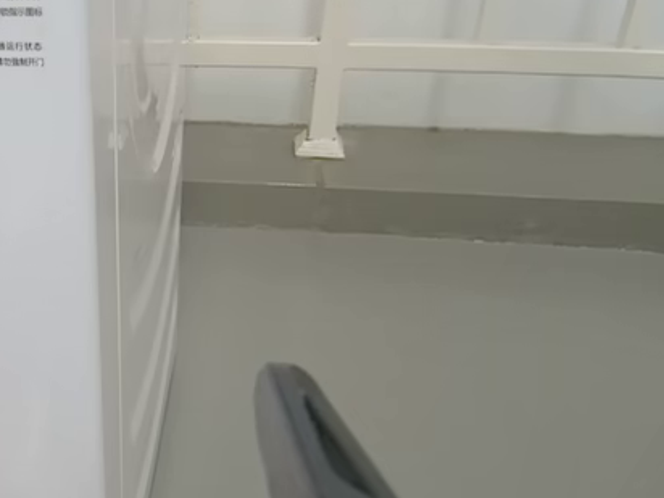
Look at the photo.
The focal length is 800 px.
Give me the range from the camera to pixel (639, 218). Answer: About 128.8 centimetres.
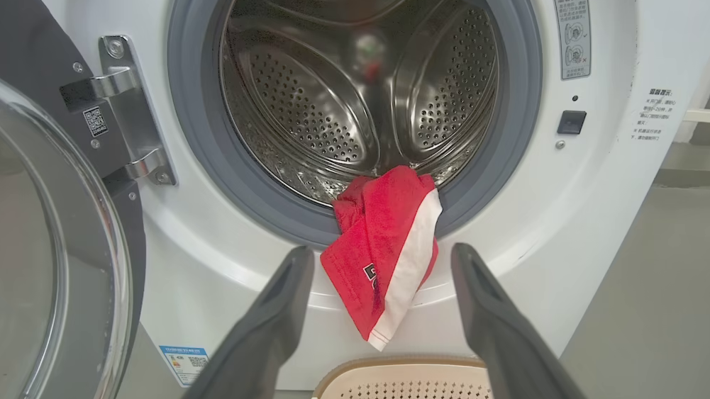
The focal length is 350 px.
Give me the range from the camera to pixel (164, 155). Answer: About 35.9 centimetres.
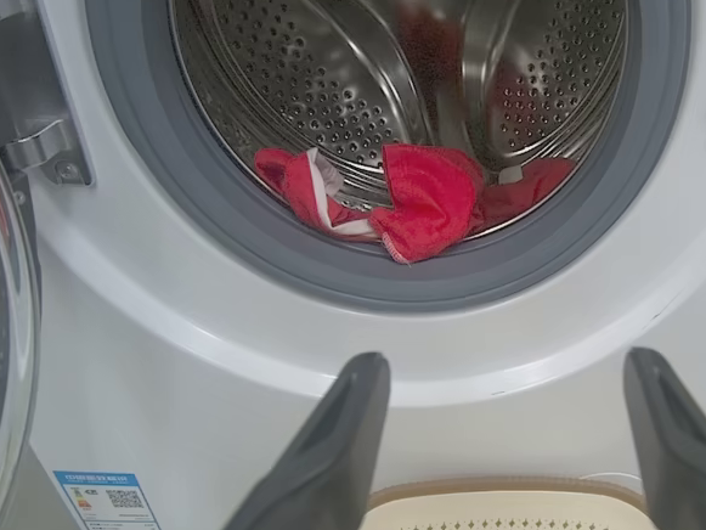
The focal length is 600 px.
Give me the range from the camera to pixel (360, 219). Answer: About 50.4 centimetres.
